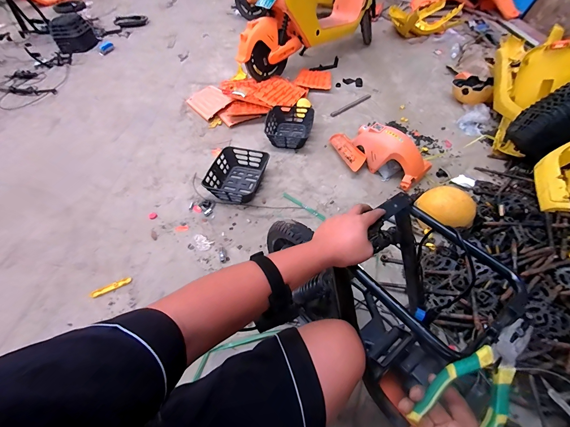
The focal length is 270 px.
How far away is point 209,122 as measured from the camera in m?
1.884

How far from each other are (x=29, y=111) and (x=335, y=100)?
2268 millimetres

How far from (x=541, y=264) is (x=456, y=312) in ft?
1.175

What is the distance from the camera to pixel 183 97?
2118mm

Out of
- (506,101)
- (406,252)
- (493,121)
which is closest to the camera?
(406,252)

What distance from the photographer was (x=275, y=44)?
206.1cm

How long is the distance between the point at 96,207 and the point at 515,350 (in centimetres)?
169.8

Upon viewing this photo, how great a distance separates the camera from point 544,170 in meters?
1.080

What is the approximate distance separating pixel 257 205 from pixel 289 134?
663 mm

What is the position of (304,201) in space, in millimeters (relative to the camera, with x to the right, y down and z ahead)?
(103, -64, 1431)

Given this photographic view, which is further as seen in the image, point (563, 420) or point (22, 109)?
point (22, 109)

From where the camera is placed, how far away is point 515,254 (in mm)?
1047

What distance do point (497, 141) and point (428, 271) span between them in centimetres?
112.1

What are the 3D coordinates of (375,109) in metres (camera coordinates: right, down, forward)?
(0.679, -0.785, 2.028)

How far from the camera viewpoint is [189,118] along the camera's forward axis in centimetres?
192.6

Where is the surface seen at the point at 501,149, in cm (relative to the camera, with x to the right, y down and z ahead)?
(132.8, -39.5, 164.9)

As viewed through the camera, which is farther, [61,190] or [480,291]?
[61,190]

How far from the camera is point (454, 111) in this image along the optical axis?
6.609 feet

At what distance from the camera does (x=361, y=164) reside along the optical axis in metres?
1.570

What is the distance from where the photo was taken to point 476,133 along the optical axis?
1.814m

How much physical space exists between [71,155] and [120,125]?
0.363 metres

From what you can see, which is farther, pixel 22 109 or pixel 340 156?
pixel 22 109

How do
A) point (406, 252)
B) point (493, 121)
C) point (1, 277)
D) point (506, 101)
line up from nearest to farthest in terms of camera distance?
point (406, 252), point (1, 277), point (506, 101), point (493, 121)
